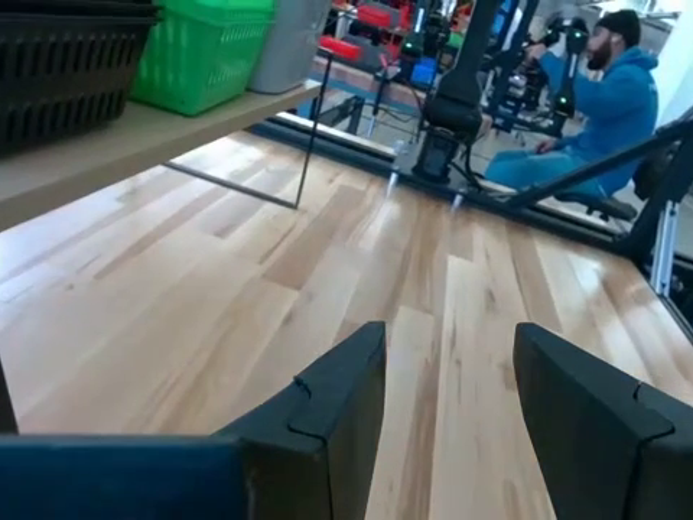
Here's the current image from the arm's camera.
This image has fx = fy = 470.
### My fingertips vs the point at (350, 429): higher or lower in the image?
higher

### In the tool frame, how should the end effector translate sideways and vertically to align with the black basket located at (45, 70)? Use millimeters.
146 to the left, then 64 up

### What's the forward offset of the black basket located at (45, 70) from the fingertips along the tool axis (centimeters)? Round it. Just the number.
9

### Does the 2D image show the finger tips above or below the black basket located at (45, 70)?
below

